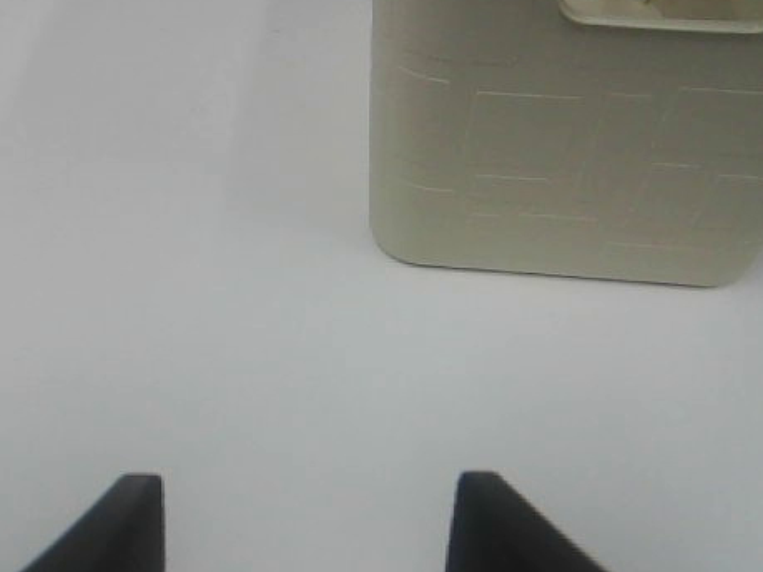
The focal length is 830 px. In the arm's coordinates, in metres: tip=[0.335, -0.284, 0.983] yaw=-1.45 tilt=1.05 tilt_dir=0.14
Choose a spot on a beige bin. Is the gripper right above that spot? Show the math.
Beige bin: at (597, 113)
Spot straight below the gripper: below the image
Gap right in the image ≈ 0.121 m
Gap up in the image ≈ 0.231 m
Image right, in the arm's axes = (cos(yaw), sin(yaw)) = (cos(-1.45), sin(-1.45)) = (0.121, -0.993)
Image up, in the arm's axes = (-sin(yaw), cos(yaw)) = (0.993, 0.121)
Move = gap right × image right + gap up × image up = 0.121 × (0.121, -0.993) + 0.231 × (0.993, 0.121) = (0.244, -0.092) m
New position = tip + move = (0.335, -0.284) + (0.244, -0.092) = (0.579, -0.376) m
Length of the move = √(0.244² + (-0.092)²) = 0.261 m
Lined up (within 0.02 m)? 0.261 ≥ 0.02, so no
